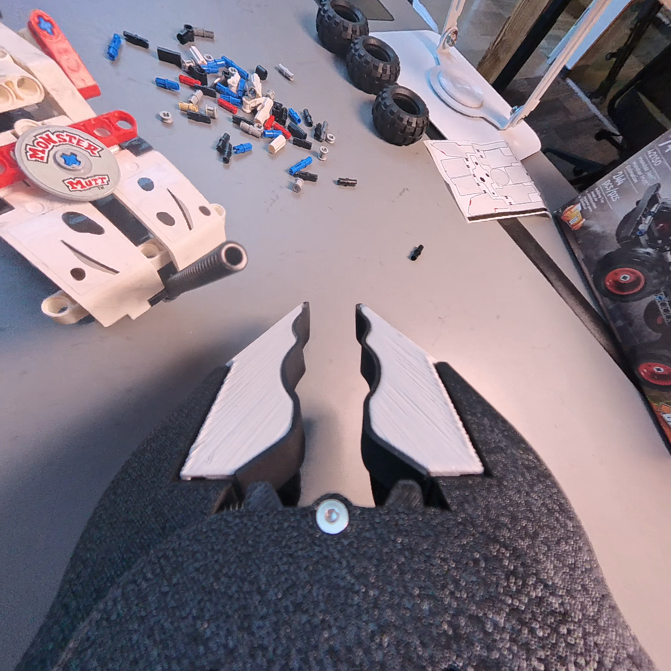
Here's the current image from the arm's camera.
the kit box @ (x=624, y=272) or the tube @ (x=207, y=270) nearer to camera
the tube
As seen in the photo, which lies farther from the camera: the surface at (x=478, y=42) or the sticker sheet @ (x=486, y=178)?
the surface at (x=478, y=42)
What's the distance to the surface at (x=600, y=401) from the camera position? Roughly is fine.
24 cm
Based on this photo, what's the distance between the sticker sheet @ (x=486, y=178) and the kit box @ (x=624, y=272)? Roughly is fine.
16 cm
